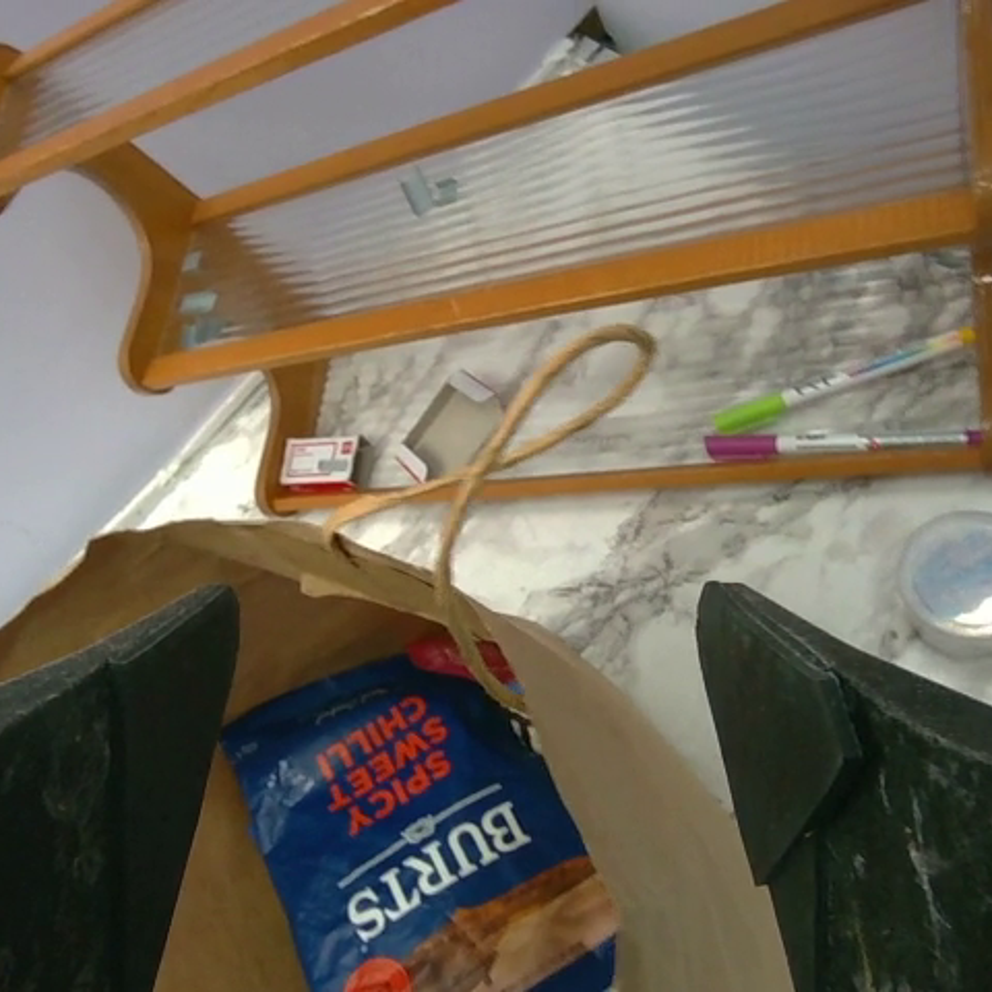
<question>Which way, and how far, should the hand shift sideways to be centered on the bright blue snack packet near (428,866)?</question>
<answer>2.3 cm to the left to line up with the bright blue snack packet near (428,866).</answer>
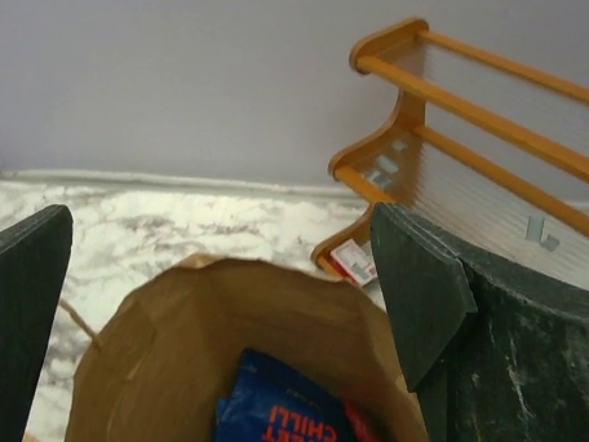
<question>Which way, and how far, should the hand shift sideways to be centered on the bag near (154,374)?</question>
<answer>5.8 cm to the left to line up with the bag near (154,374).</answer>
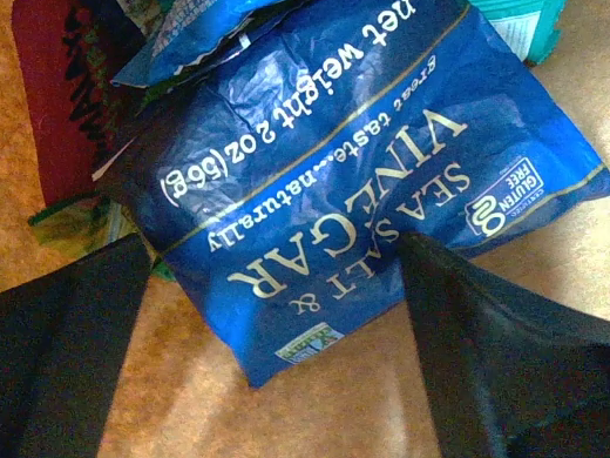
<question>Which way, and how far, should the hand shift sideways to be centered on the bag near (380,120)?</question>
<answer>3.3 cm to the right to line up with the bag near (380,120).</answer>
